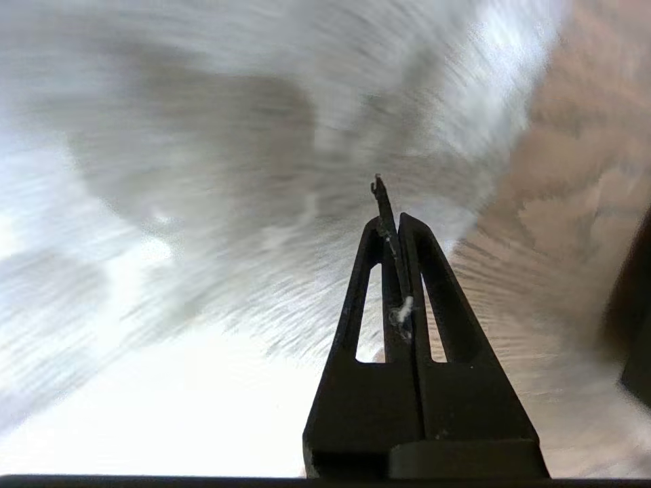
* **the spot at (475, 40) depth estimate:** 18.5 centimetres
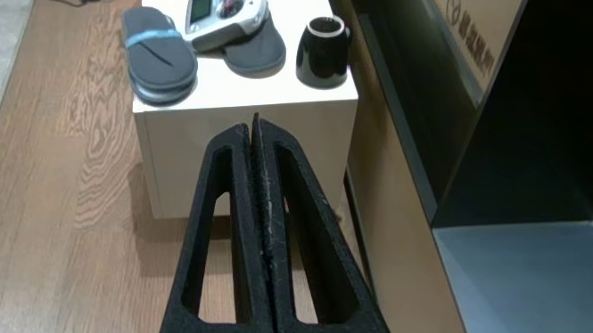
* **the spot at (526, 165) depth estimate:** 79.8 centimetres
